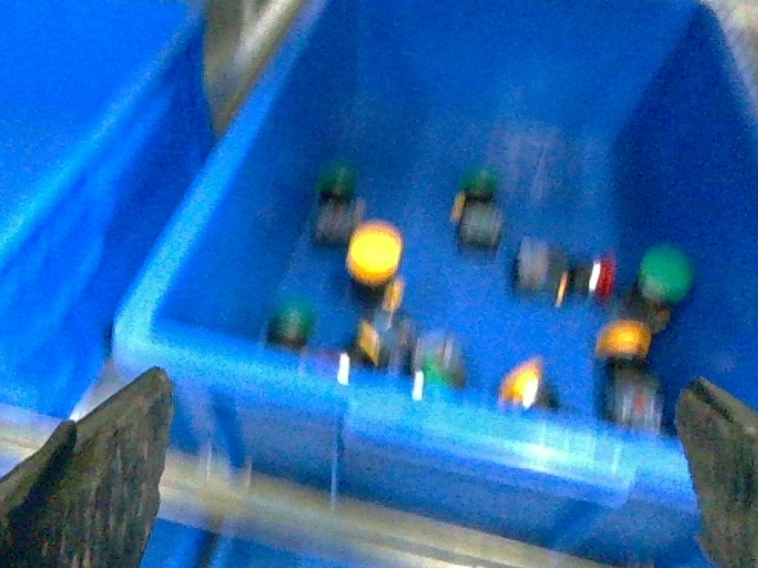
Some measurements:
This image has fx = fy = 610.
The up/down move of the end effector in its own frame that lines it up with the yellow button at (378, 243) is 16cm down.
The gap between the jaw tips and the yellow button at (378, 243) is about 38cm.
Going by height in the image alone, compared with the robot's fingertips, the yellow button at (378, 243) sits higher.
